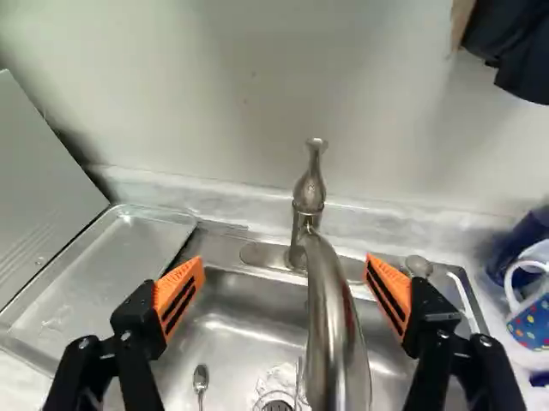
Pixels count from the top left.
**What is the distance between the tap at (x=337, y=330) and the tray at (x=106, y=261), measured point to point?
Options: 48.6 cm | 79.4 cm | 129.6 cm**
48.6 cm

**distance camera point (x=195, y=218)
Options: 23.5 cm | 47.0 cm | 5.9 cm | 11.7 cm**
47.0 cm

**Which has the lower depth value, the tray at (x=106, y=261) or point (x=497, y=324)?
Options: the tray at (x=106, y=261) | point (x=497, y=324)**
point (x=497, y=324)

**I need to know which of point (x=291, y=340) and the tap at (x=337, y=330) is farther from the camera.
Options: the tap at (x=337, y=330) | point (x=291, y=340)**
point (x=291, y=340)

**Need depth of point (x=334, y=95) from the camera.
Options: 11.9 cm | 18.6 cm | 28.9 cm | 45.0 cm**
28.9 cm

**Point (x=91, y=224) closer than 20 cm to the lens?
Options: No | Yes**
No

